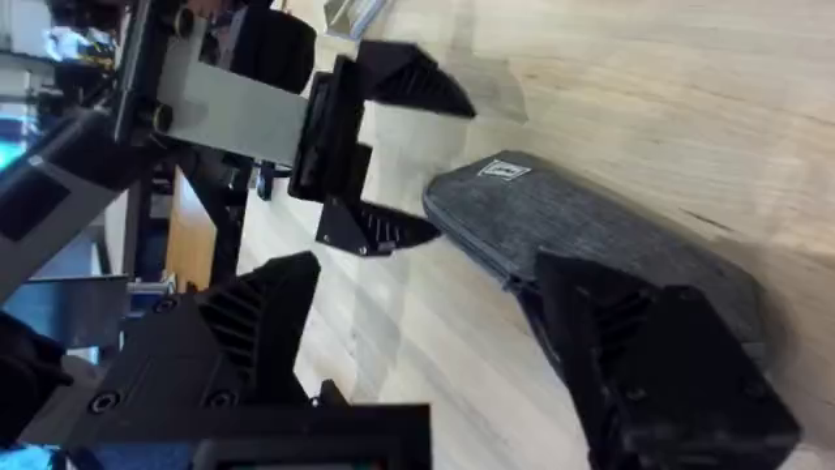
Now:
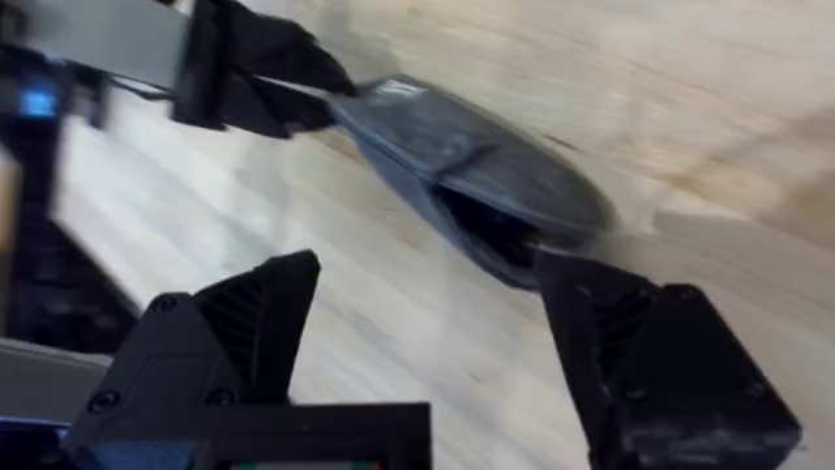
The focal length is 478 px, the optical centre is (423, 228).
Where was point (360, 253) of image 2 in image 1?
[474, 337]
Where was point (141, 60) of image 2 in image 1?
[266, 145]
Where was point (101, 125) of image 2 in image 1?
[266, 197]
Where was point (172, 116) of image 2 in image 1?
[290, 191]
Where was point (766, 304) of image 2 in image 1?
out of view
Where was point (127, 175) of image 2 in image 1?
[284, 241]
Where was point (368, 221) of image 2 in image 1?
[483, 301]
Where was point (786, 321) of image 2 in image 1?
out of view
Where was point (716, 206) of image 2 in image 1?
out of view
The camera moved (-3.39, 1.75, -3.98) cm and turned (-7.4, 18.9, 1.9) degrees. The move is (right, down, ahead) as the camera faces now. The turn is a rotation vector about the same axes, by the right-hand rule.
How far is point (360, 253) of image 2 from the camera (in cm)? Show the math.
Match in image 1: (474, 337)
Lens distortion: small
With the camera's turn undone = (474, 337) rotated by (7.4, -18.9, -1.9) degrees = (317, 275)
Parallax in x = 317 - 360 = -43 px
Pixels from centre = 317 - 423 = -106 px
Depth = (focal length * move right - pixels from centre * move ahead) / parallax = (478 * (-3.39) - (-106) * (-3.98)) / (-43) = (-1620.42 - 421.88) / (-43) = -2042.3 / (-43) = 47.5 cm
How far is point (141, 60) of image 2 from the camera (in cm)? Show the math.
Match in image 1: (266, 145)
Lens distortion: small
With the camera's turn undone = (266, 145) rotated by (7.4, -18.9, -1.9) degrees = (47, 65)
Parallax in x = 47 - 141 = -94 px
Pixels from centre = 47 - 423 = -376 px
Depth = (focal length * move right - pixels from centre * move ahead) / parallax = (478 * (-3.39) - (-376) * (-3.98)) / (-94) = (-1620.42 - 1496.48) / (-94) = -3116.9 / (-94) = 33.2 cm
